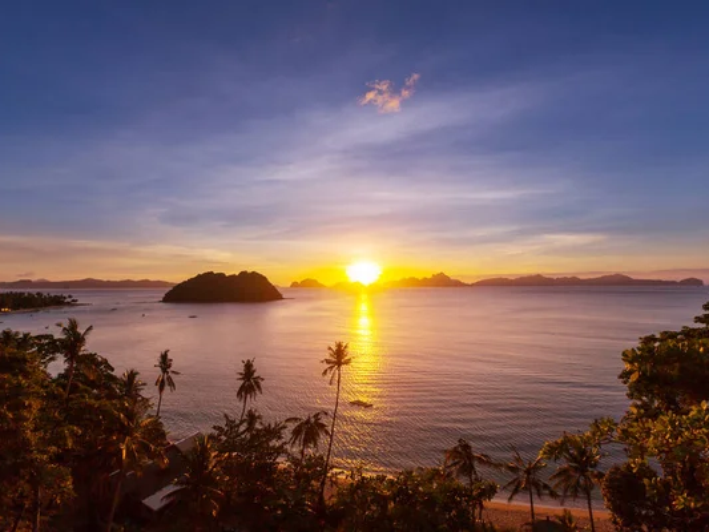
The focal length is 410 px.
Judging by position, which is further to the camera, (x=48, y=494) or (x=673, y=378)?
(x=48, y=494)

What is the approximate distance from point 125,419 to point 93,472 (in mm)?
12305

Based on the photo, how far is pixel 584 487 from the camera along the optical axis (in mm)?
47525

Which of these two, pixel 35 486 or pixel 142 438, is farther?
pixel 142 438

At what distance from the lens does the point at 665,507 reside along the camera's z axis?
36.5 metres

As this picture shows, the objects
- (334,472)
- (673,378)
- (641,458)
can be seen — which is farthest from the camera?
(334,472)

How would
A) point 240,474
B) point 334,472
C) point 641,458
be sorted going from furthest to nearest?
1. point 334,472
2. point 240,474
3. point 641,458

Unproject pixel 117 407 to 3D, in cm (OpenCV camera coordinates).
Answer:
(-1858, 1110, 3175)

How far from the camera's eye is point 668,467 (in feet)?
76.1

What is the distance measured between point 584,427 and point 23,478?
74320mm

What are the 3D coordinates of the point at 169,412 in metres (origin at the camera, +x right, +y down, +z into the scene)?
(-36.02, 28.57, 78.89)

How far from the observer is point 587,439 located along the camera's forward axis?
1216 centimetres

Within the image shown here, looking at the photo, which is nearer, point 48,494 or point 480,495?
point 48,494

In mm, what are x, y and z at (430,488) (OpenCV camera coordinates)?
(6733, 19819, 36287)

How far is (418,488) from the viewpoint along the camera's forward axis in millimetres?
36560

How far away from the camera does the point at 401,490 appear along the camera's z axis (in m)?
36.5

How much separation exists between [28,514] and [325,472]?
25066 mm

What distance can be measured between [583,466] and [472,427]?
27.0 m

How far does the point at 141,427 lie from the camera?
99.1 ft

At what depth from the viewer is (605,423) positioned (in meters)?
12.2

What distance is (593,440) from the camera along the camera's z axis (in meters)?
11.9

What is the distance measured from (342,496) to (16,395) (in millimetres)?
27938

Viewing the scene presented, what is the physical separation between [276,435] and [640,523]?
116ft
